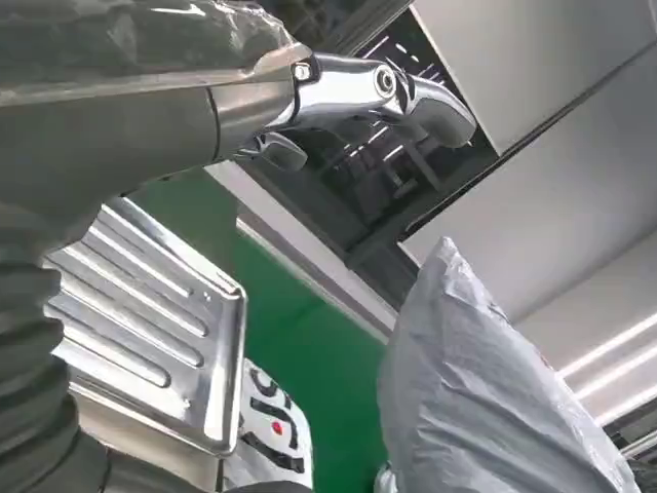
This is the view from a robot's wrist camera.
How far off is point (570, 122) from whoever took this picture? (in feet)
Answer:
8.6
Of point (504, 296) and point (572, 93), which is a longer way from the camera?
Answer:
point (504, 296)
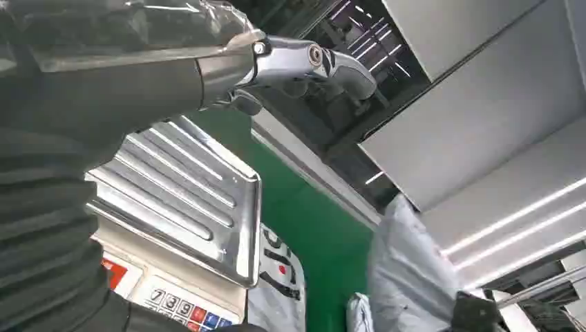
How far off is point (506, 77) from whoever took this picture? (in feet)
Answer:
8.4
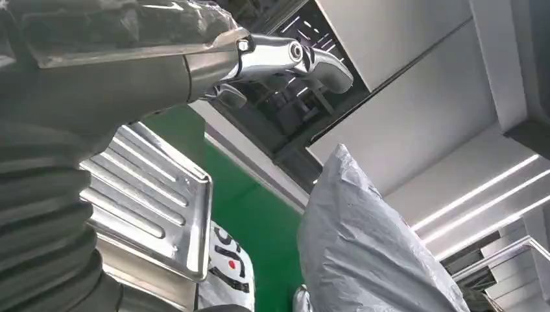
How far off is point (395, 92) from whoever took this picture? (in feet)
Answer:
9.2
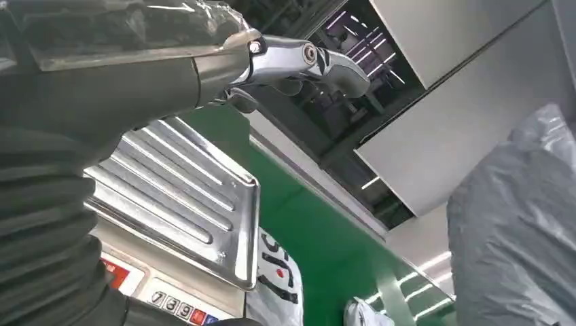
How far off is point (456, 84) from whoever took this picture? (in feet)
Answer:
8.6
